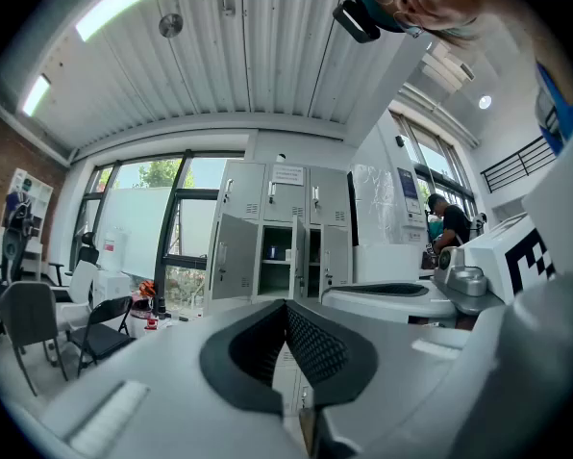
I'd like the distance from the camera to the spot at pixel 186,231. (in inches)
66 inches.
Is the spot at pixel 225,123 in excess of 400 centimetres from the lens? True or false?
False.
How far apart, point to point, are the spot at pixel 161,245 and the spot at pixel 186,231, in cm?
36 centimetres.
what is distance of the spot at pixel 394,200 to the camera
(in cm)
112 centimetres.
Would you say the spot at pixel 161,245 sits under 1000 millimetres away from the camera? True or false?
False.
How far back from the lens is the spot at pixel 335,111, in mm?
1533 millimetres.
